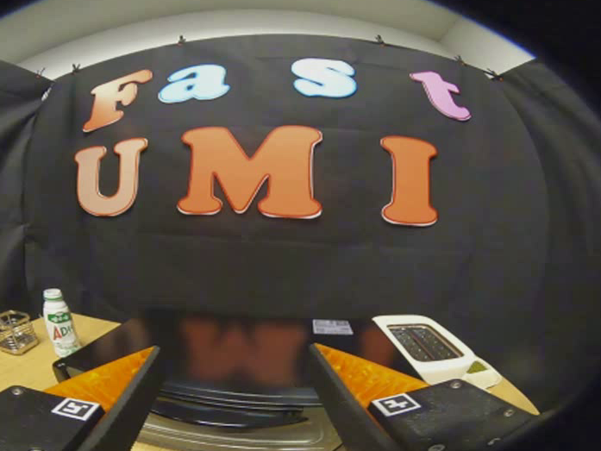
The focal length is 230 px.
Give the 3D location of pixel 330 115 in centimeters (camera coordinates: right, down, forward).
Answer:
(13.6, -37.8, 70.1)

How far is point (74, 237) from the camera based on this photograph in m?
0.466

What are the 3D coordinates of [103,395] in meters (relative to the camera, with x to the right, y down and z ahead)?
(-0.077, 0.072, 0.045)

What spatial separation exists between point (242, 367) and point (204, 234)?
48.5 centimetres

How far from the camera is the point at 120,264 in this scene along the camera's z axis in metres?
0.542

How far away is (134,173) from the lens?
553 mm

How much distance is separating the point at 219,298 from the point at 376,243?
1.788ft

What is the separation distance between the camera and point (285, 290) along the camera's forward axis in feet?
2.203

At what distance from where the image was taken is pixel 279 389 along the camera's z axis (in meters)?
0.184

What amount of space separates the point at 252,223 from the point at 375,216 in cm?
40.7

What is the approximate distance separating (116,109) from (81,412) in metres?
0.903

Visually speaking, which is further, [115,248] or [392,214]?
[392,214]

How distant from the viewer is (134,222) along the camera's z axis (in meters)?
0.558

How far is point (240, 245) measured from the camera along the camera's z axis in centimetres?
64.4

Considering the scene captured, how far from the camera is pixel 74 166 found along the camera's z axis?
462 millimetres

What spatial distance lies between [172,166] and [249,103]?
0.334 metres

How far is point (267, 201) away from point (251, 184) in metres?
0.068

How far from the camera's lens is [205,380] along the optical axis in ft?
0.569

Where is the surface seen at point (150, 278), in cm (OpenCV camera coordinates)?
(-46.5, 15.8, 57.5)
